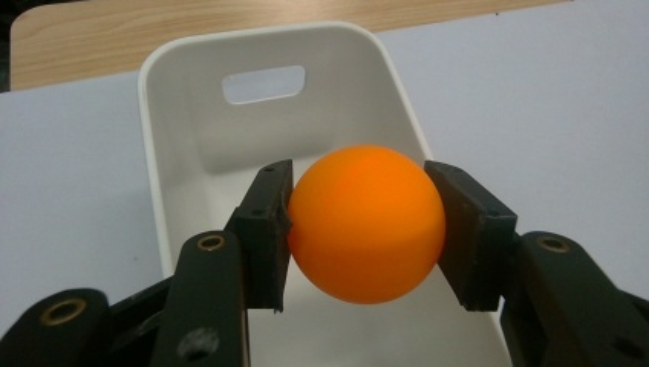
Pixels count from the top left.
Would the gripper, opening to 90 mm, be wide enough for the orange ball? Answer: yes
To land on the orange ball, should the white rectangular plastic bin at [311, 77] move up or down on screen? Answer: down
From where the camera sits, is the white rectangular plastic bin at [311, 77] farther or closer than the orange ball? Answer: farther
